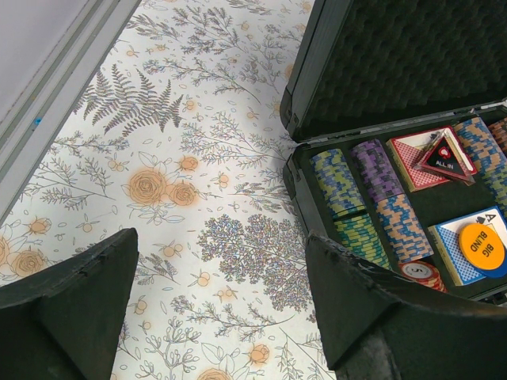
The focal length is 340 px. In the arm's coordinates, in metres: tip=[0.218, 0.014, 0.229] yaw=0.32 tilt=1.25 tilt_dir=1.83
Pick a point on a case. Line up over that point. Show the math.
Case: pixel (410, 65)
Spot straight below the gripper: (186, 288)
Offset right in the picture: about 0.218 m
Offset up in the picture: about 0.217 m
Picture right, in the arm's axes = (cos(yaw), sin(yaw)) = (cos(0.32), sin(0.32)) = (0.949, 0.315)
Picture up, in the arm's axes = (-sin(yaw), cos(yaw)) = (-0.315, 0.949)
Move = offset right * picture right + offset up * picture up = 0.218 * (0.949, 0.315) + 0.217 * (-0.315, 0.949) = (0.139, 0.275) m
Goal = tip + move = (0.218, 0.014) + (0.139, 0.275) = (0.357, 0.289) m
Length of the move = sqrt(0.139^2 + 0.275^2) = 0.308 m
Lined up to begin with (within 0.02 m)? 0.308 >= 0.02, so no
